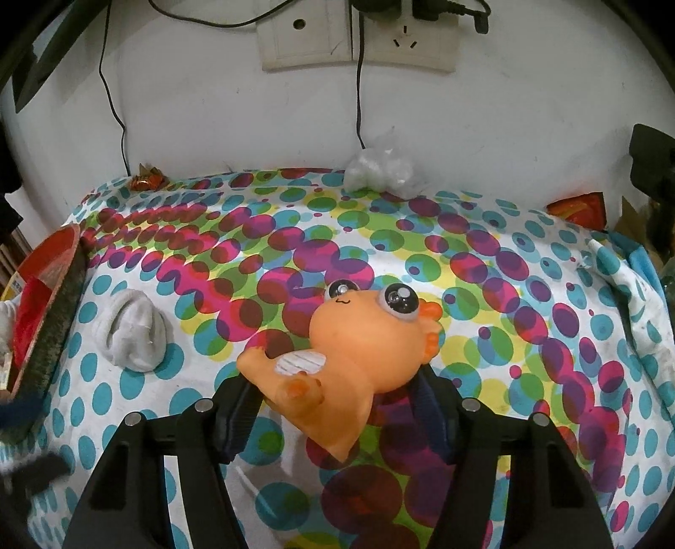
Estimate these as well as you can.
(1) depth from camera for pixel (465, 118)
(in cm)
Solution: 17.1 centimetres
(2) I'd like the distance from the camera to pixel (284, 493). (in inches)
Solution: 3.4 inches
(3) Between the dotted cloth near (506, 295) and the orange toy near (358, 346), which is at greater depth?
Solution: the dotted cloth
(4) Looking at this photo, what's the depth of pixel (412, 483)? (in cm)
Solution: 8.6 centimetres
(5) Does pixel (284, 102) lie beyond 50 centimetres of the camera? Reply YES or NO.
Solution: NO
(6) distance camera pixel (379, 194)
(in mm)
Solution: 218 millimetres
